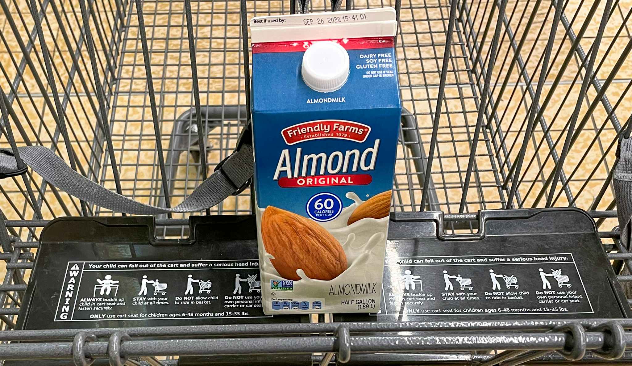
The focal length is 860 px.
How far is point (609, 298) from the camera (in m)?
0.764
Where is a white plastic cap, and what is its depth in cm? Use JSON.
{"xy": [325, 66], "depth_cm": 61.5}
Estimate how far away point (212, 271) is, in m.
0.791
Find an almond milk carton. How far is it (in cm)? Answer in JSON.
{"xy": [323, 157], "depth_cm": 63.0}
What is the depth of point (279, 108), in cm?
60.5
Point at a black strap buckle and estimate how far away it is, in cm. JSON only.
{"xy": [240, 143], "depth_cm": 76.3}
